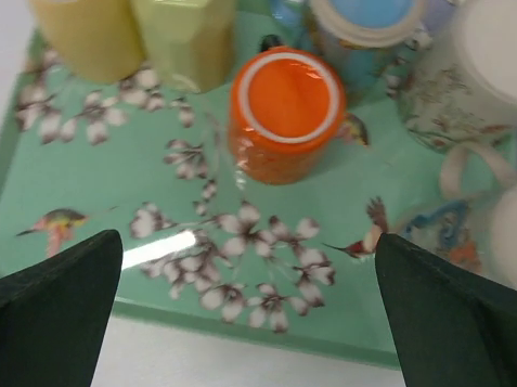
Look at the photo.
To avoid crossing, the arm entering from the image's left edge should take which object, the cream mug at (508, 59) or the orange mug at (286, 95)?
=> the orange mug
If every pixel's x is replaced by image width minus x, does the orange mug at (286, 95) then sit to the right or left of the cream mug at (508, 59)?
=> right
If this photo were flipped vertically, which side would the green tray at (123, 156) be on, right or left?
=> left
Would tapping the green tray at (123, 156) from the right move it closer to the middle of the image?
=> no
